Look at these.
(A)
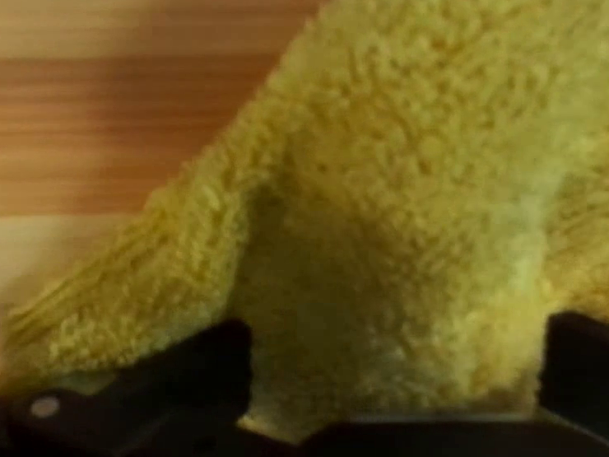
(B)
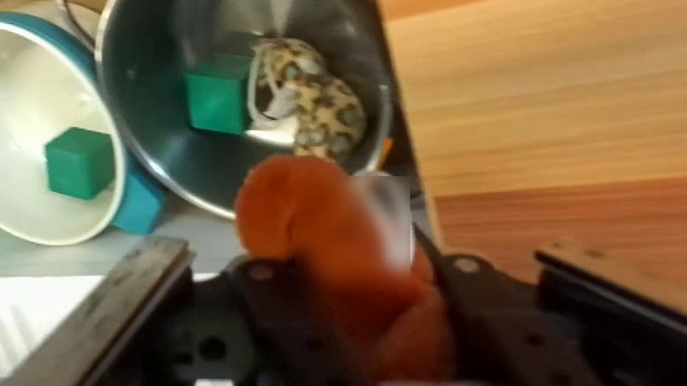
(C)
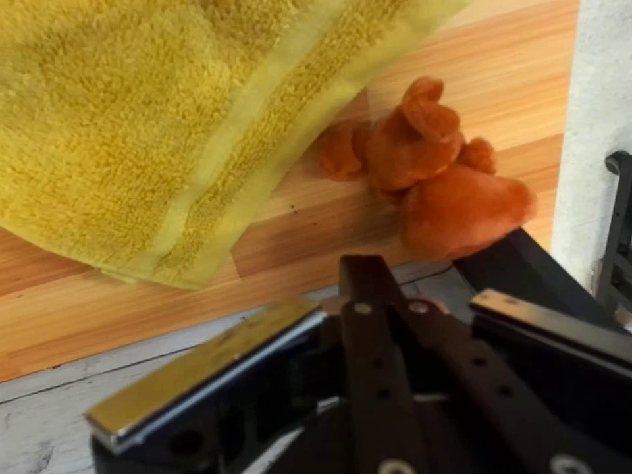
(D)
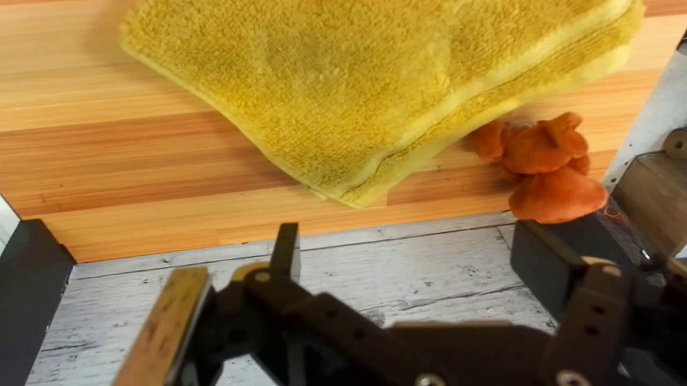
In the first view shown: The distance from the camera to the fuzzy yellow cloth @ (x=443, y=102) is 3.8 inches.
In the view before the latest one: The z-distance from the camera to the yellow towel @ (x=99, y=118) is 6.3 inches.
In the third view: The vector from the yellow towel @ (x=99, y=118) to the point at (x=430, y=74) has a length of 5.0 inches.
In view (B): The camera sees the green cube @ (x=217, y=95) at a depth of 11.9 inches.
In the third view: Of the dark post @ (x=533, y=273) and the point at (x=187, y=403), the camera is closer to the point at (x=187, y=403).
